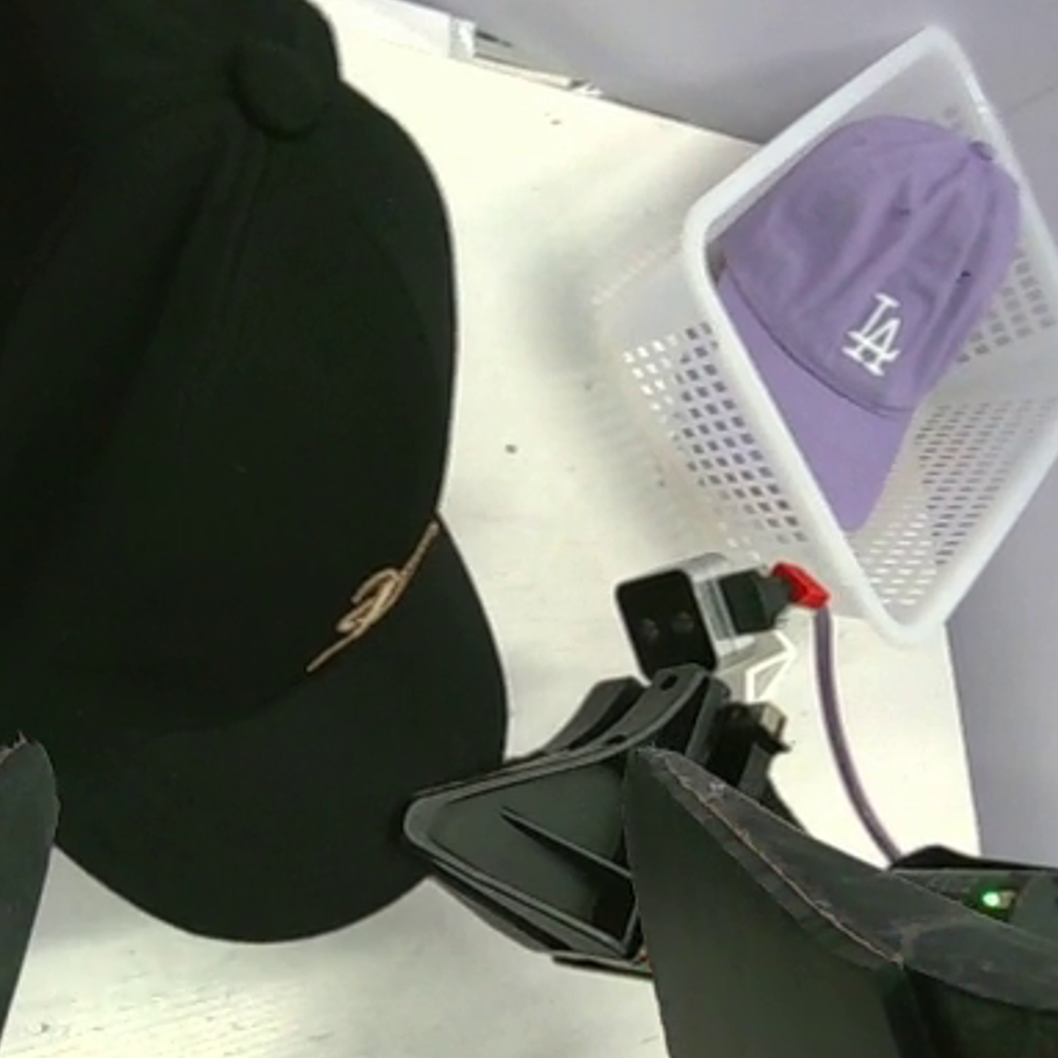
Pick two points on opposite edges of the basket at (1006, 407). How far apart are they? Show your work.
Actual size ≈ 27.2 cm
Opposite edges: (758, 152), (978, 573)
Apparent size = √((978 - 758)² + (573 - 152)²) = 475 px
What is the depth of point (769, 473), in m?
0.57
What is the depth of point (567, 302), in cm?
61.5
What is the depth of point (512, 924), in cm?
34.2
